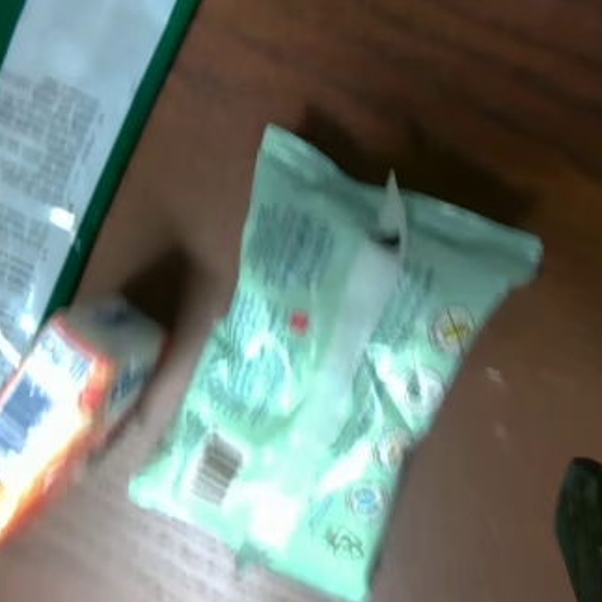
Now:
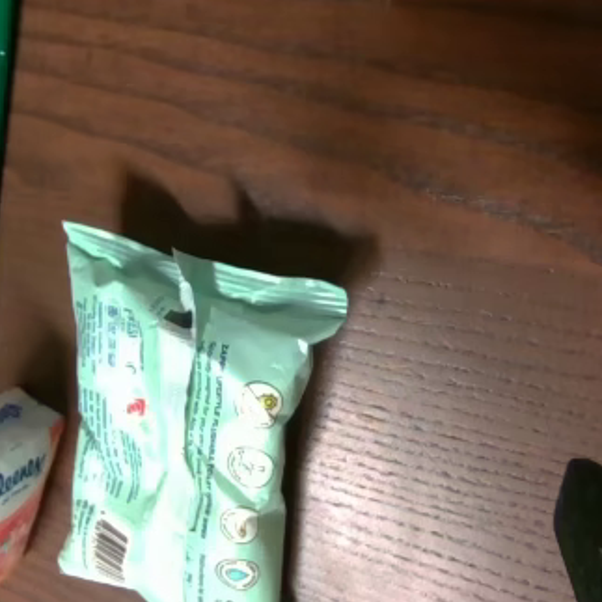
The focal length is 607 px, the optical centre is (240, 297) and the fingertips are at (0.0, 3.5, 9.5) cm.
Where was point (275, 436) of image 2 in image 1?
[453, 360]
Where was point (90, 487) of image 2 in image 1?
[207, 400]
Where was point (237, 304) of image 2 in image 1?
[433, 237]
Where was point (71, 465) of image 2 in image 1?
[181, 378]
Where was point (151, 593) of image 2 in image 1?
[251, 517]
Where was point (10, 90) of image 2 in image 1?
out of view
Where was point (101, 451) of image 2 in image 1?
[235, 364]
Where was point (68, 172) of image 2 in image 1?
[243, 92]
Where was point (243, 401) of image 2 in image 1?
[436, 322]
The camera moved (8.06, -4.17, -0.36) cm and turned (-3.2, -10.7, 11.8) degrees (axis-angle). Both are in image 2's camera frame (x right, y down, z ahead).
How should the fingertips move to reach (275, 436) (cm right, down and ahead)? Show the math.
In image 1: (453, 360)
Lens distortion: small
With the camera's turn undone = (453, 360) rotated by (3.2, 10.7, -11.8) degrees = (595, 269)
Shift in x = 595 - 275 = 320 px
Pixels from centre = 595 - 240 = 355 px
Depth = (focal length × move right - pixels from centre × move ahead) / shift = (607 × 8.06 - 355 × (-0.36)) / 320 = (4892.42 - (-127.8)) / 320 = 5020.22 / 320 = 15.7 cm
Right of the camera = (x - centre x) × depth / focal length = (275 - 240) × 15.7 / 607 = 0.9 cm
Down from the camera = (y - centre y) × depth / focal length = (436 - 297) × 15.7 / 607 = 3.6 cm
Offset = (right, down, depth) - fingertips = (0.9, 3.6, 15.7) - (0.0, 3.5, 9.5) = (0.9, 0.1, 6.2) cm
Between the fingers? no
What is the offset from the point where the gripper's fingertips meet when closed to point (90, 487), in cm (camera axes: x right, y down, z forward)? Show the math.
In image 1: (207, 400)
Lens distortion: small
With the camera's turn undone = (207, 400) rotated by (3.2, 10.7, -11.8) degrees = (338, 359)
Shift in x = 338 - 90 = 248 px
Pixels from centre = 338 - 240 = 98 px
Depth = (focal length × move right - pixels from centre × move ahead) / shift = (607 × 8.06 - 98 × (-0.36)) / 248 = (4892.42 - (-35.28)) / 248 = 4927.7 / 248 = 19.9 cm
Right of the camera = (x - centre x) × depth / focal length = (90 - 240) × 19.9 / 607 = -4.9 cm
Down from the camera = (y - centre y) × depth / focal length = (487 - 297) × 19.9 / 607 = 6.2 cm
Offset = (right, down, depth) - fingertips = (-4.9, 6.2, 19.9) - (0.0, 3.5, 9.5) = (-4.9, 2.7, 10.4) cm
Between the fingers? no
